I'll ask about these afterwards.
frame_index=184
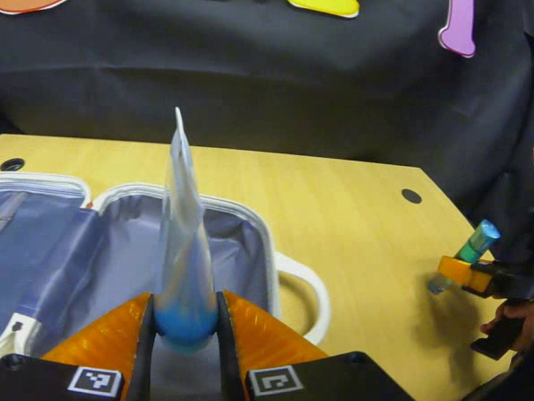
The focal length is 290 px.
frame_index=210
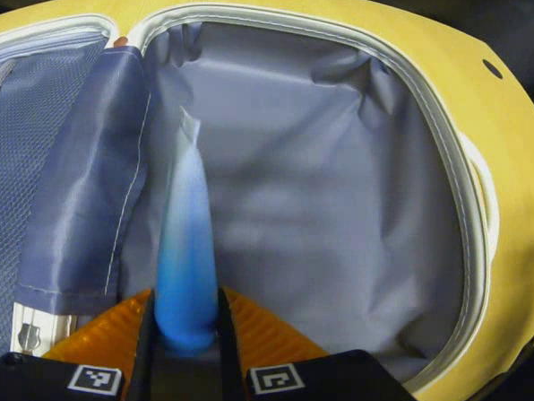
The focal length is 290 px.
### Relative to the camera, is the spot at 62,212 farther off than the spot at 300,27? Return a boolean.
False

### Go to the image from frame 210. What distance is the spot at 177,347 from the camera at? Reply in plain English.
It's about 0.104 meters away.

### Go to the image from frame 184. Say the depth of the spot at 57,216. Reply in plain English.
About 0.270 meters.

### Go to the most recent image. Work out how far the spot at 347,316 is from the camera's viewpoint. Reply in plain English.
Approximately 0.157 meters.

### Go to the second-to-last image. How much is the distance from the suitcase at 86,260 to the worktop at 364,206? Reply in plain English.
Just about 0.458 meters.

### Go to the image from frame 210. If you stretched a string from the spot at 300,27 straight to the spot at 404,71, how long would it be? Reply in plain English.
My estimate is 0.087 meters.

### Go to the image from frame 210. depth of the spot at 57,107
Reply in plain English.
Estimated at 0.129 meters.

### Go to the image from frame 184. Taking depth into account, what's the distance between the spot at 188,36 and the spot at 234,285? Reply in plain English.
Close to 0.458 meters.

